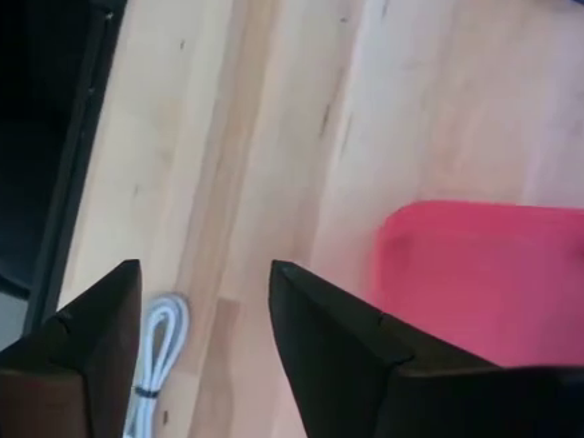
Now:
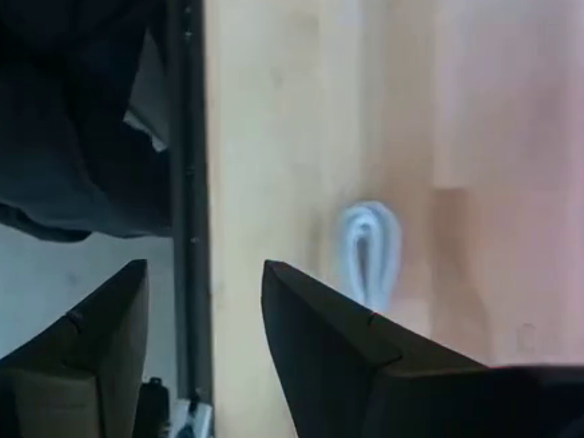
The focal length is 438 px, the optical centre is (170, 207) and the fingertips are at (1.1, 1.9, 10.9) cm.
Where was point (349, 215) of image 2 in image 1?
[157, 303]
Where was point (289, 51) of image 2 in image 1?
[149, 172]
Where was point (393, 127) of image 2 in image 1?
[203, 248]
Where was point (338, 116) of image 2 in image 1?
[169, 230]
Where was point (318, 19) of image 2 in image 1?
[174, 153]
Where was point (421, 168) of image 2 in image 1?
[214, 282]
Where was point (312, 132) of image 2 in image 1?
[149, 237]
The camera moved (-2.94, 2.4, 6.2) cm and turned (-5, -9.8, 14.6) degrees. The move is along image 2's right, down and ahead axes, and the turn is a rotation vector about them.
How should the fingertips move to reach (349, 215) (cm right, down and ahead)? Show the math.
In image 1: (157, 303)
Lens distortion: small
With the camera's turn undone = (157, 303) rotated by (5, 9.8, -14.6) degrees = (251, 256)
Disparity in x = 251 - 349 = -98 px
Pixels from centre = 251 - 170 = 81 px
Depth = (focal length * move right - pixels from centre * move ahead) / disparity = (438 * (-2.94) - 81 * 6.2) / (-98) = (-1287.72 - 502.2) / (-98) = -1789.92 / (-98) = 18.3 cm
Right of the camera = (x - centre x) * depth / focal length = (349 - 170) * 18.3 / 438 = 7.5 cm
Down from the camera = (y - centre y) * depth / focal length = (215 - 207) * 18.3 / 438 = 0.3 cm
From the fingertips = (right, down, depth) - fingertips = (7.5, 0.3, 18.3) - (1.1, 1.9, 10.9) = (6.4, -1.6, 7.4) cm
Is that point where the fingertips would close? no
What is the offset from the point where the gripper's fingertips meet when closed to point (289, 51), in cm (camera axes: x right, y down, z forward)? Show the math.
In image 1: (149, 172)
Lens distortion: small
With the camera's turn undone = (149, 172) rotated by (5, 9.8, -14.6) degrees = (210, 130)
Disparity in x = 210 - 289 = -79 px
Pixels from centre = 210 - 170 = 40 px
Depth = (focal length * move right - pixels from centre * move ahead) / disparity = (438 * (-2.94) - 40 * 6.2) / (-79) = (-1287.72 - 248) / (-79) = -1535.72 / (-79) = 19.4 cm
Right of the camera = (x - centre x) * depth / focal length = (289 - 170) * 19.4 / 438 = 5.3 cm
Down from the camera = (y - centre y) * depth / focal length = (51 - 207) * 19.4 / 438 = -6.9 cm
From the fingertips = (right, down, depth) - fingertips = (5.3, -6.9, 19.4) - (1.1, 1.9, 10.9) = (4.2, -8.8, 8.5) cm
Is that point where the fingertips would close? no
